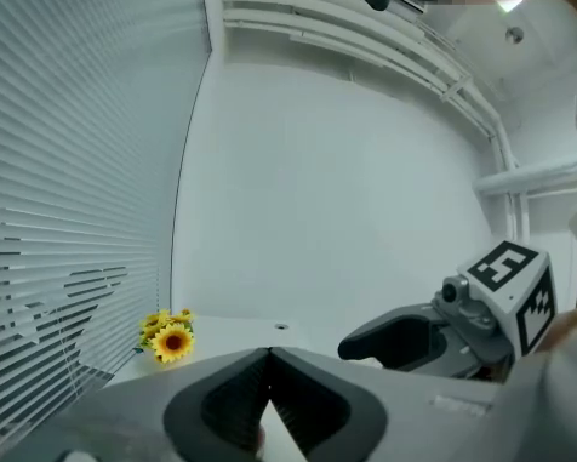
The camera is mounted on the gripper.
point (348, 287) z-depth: 95.0 centimetres
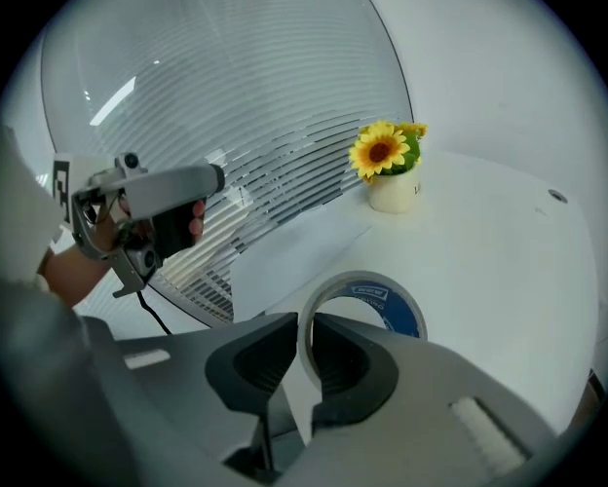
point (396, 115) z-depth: 35.5 centimetres
